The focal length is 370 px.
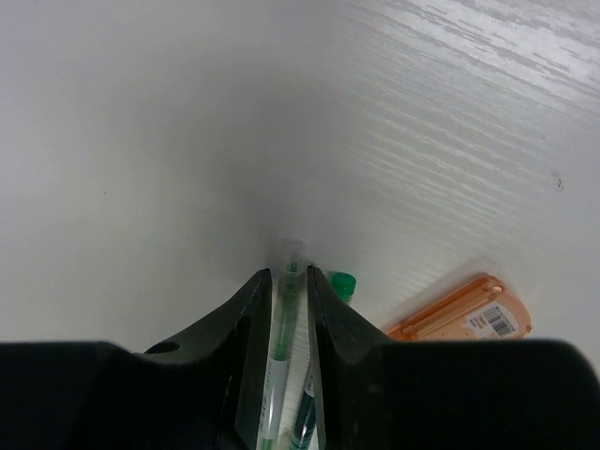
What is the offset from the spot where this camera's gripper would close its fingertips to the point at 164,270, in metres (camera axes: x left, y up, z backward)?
(0.053, 0.001, -0.008)

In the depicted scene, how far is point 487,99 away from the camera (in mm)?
121

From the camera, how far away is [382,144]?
0.130m

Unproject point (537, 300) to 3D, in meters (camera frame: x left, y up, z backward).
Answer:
(-0.094, -0.029, -0.146)

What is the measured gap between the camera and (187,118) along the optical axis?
0.133m

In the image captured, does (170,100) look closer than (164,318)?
Yes

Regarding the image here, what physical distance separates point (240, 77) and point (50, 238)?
0.108 meters

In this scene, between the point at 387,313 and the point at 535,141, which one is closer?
the point at 535,141

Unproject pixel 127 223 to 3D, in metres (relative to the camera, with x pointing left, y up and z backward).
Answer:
(0.071, 0.002, -0.151)

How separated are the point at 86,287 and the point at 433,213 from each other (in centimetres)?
15.1

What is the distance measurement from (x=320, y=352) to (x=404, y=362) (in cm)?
3.7

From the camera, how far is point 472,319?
0.452ft

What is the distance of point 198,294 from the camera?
16.0cm

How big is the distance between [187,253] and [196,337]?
0.254 feet

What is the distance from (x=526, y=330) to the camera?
0.463 feet

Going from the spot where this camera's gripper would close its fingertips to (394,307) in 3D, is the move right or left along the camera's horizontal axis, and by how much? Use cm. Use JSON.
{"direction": "right", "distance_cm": 4.3}

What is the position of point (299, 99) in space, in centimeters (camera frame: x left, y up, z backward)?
(0.1, 4.4, -12.7)

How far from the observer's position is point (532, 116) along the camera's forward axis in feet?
0.399

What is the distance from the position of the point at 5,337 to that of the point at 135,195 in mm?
110

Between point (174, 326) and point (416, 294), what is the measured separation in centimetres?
10.7

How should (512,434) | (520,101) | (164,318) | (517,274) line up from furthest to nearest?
(164,318) → (517,274) → (520,101) → (512,434)

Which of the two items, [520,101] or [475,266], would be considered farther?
[475,266]

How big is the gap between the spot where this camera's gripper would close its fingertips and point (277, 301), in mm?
15

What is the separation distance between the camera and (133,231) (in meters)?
0.152

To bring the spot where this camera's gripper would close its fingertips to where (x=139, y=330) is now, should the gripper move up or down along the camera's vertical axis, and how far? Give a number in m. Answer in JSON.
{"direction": "down", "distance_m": 0.028}

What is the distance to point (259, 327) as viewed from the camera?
0.094 m

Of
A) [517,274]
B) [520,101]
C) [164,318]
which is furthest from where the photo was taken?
[164,318]
